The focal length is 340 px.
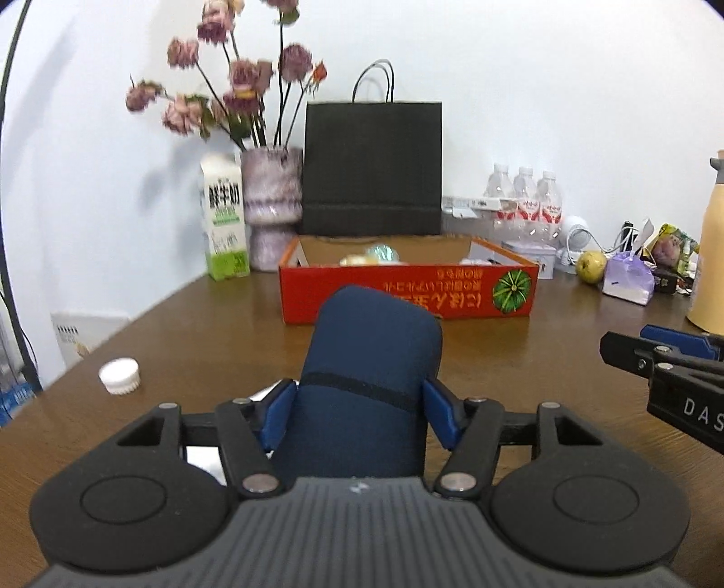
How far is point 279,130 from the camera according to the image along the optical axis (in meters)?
0.551

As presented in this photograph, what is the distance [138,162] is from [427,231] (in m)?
0.745

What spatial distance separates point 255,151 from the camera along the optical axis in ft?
1.849

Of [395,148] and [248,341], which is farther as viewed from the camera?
[395,148]

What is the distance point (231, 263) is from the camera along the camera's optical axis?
0.607 metres

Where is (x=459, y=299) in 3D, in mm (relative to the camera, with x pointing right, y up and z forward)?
(122, 4, 407)

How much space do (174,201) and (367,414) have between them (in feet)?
2.647

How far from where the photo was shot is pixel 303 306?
15.46 inches

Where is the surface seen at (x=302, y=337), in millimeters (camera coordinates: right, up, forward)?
(-65, -39, 372)

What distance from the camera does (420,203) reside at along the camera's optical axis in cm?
60.0

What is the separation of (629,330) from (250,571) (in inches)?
20.48

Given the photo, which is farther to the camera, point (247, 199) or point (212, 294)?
point (247, 199)

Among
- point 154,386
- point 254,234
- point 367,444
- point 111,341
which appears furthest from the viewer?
point 254,234

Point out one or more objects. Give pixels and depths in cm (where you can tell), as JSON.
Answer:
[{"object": "navy blue pouch", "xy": [367, 376], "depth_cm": 13.7}, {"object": "white cap", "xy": [119, 374], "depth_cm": 24.6}, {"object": "black paper bag", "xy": [373, 170], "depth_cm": 58.9}, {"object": "red cardboard box", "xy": [407, 290]}, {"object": "milk carton", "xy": [224, 226], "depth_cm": 58.1}]

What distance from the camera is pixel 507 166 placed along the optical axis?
64.7cm

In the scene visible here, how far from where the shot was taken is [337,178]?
1.958 feet

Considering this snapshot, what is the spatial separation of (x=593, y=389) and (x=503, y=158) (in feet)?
1.955

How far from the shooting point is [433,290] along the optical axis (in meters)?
0.399
